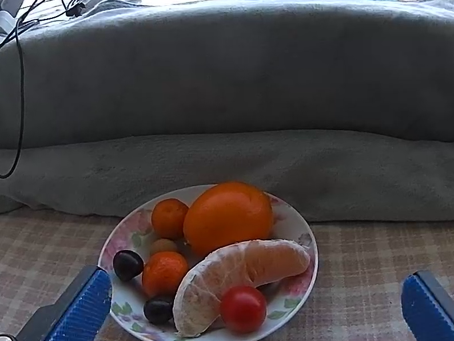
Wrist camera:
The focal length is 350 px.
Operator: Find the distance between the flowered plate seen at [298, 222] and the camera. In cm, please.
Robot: It's 29.8 centimeters away.
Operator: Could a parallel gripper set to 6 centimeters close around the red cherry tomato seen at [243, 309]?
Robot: yes
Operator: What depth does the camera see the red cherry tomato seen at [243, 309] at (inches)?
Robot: 8.3 inches from the camera.
